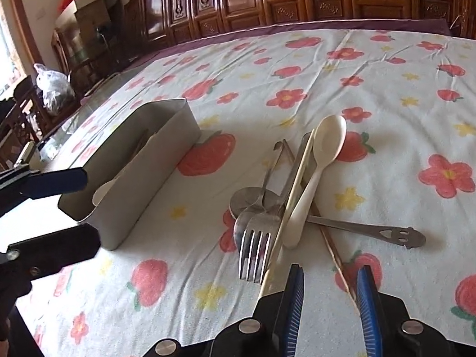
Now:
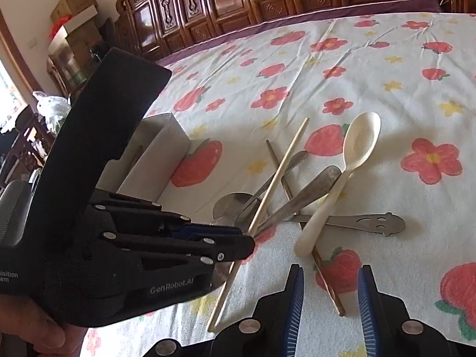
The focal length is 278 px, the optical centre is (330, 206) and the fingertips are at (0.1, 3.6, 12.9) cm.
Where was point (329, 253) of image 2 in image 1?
[349, 255]
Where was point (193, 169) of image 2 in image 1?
[203, 159]
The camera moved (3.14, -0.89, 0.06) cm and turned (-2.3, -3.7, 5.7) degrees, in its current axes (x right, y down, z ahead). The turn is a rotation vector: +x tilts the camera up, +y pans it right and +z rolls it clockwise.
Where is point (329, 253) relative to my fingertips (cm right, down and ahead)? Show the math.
Same point in image 1: (349, 255)
Lens distortion: small
Without the rotation = (349, 255) rotated by (2.3, 3.7, -5.7) degrees = (371, 241)
Parallax in x = 371 − 329 = 42 px
Pixels from centre = 371 − 330 = 41 px
Depth = (focal length × move right − pixels from centre × move ahead) / parallax = (278 × 3.14 − 41 × 0.06) / 42 = (872.92 − 2.46) / 42 = 870.46 / 42 = 20.7 cm
Right of the camera = (x − centre x) × depth / focal length = (329 − 330) × 20.7 / 278 = -0.1 cm
Down from the camera = (y − centre y) × depth / focal length = (253 − 206) × 20.7 / 278 = 3.5 cm
From the fingertips = (right, down, depth) − fingertips = (-0.1, 3.5, 20.7) − (0.1, 3.6, 12.9) = (-0.2, -0.1, 7.8) cm
Between the fingers? no
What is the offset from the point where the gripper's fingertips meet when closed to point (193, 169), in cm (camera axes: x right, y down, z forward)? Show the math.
Same point in image 1: (203, 159)
Lens distortion: too large to triangulate
Estimated depth ≈ 30.8 cm
Right of the camera ≈ -16.7 cm
Down from the camera ≈ -4.4 cm
From the fingertips = (right, down, depth) − fingertips = (-16.7, -4.4, 30.8) − (0.1, 3.6, 12.9) = (-16.8, -8.0, 17.9) cm
Between the fingers? no
